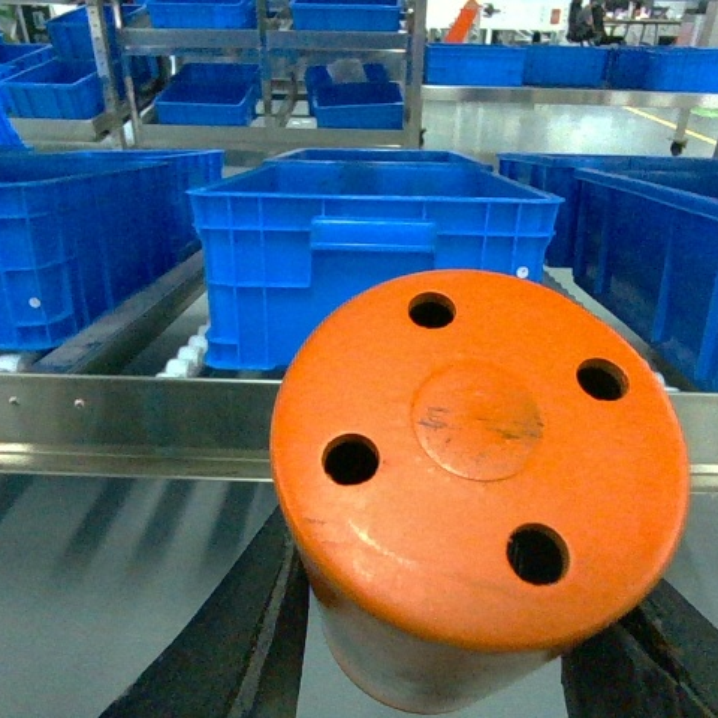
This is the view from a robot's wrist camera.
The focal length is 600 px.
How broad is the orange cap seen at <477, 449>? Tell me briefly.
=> The orange cap seen at <477, 449> has a width of 0.047 m.
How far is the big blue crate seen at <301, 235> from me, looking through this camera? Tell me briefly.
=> The z-distance from the camera to the big blue crate seen at <301, 235> is 0.505 m.
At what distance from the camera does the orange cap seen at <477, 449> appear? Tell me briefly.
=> In camera coordinates, the orange cap seen at <477, 449> has a depth of 0.064 m.
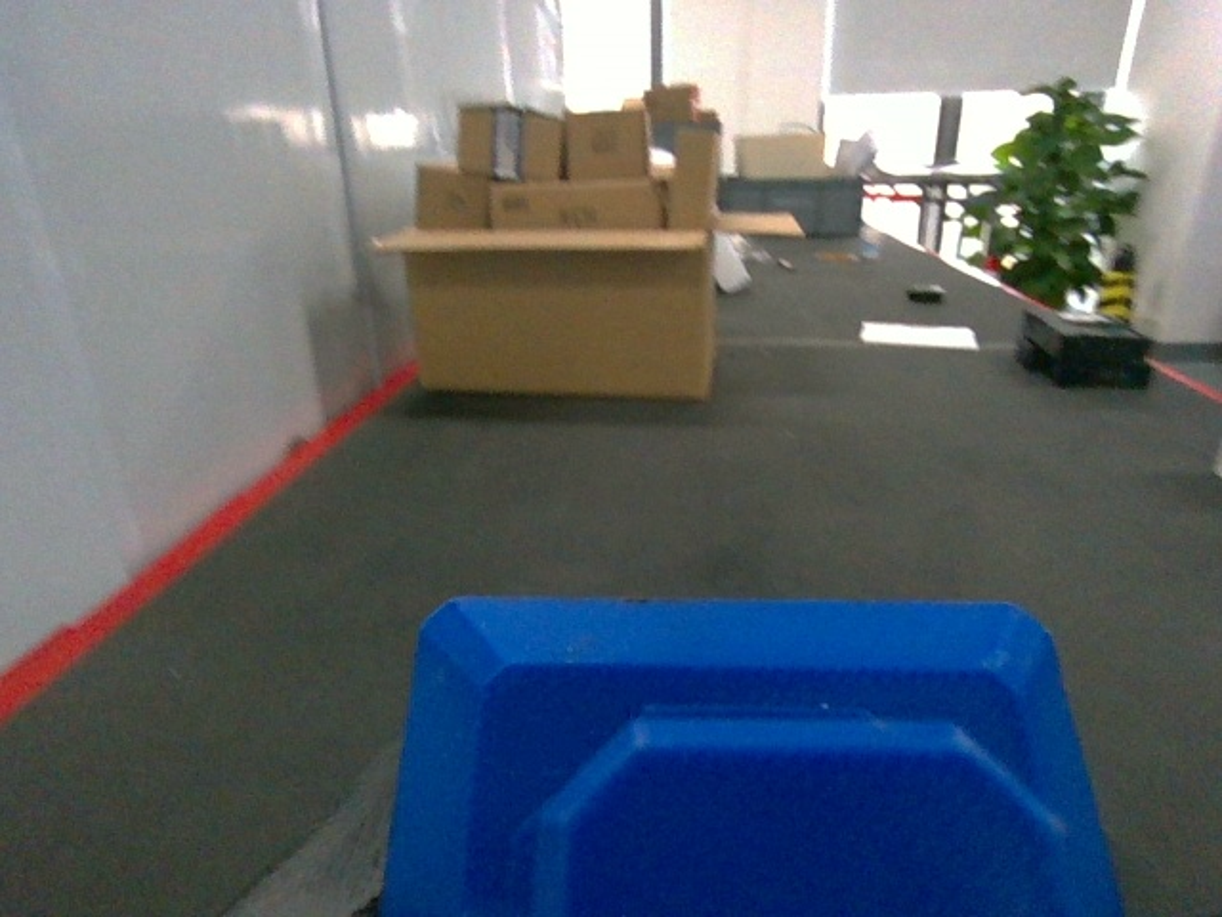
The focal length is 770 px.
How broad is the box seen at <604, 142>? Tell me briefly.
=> The box seen at <604, 142> has a width of 0.121 m.
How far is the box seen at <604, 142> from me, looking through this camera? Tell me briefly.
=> The z-distance from the camera to the box seen at <604, 142> is 1.101 m.
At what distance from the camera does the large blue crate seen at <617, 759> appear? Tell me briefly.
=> In camera coordinates, the large blue crate seen at <617, 759> has a depth of 0.058 m.
